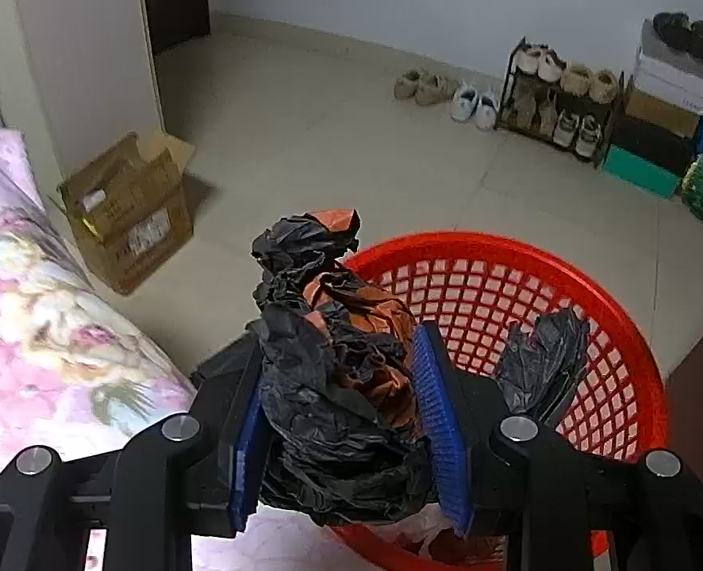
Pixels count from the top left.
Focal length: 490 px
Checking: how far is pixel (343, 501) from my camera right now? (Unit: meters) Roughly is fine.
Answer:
Roughly 0.10 meters.
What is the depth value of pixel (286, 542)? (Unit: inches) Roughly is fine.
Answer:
Roughly 6 inches.
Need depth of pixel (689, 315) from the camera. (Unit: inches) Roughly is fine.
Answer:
Roughly 44 inches.
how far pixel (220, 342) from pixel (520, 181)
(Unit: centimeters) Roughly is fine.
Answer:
Roughly 101 centimeters.
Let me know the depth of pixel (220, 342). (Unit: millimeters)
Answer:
Roughly 1019 millimeters.
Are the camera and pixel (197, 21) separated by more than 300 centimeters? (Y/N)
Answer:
N.
